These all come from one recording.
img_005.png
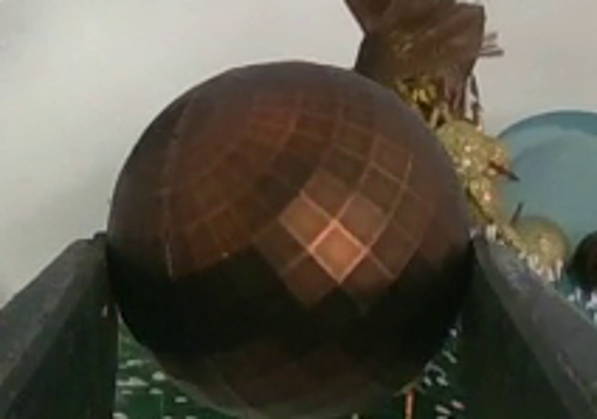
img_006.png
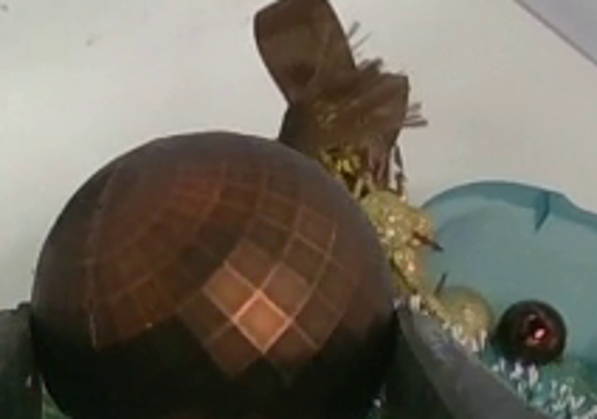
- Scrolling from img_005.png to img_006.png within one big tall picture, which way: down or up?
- Up
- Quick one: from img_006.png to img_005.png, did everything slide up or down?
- Up
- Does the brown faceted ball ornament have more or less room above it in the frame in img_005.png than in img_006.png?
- Less
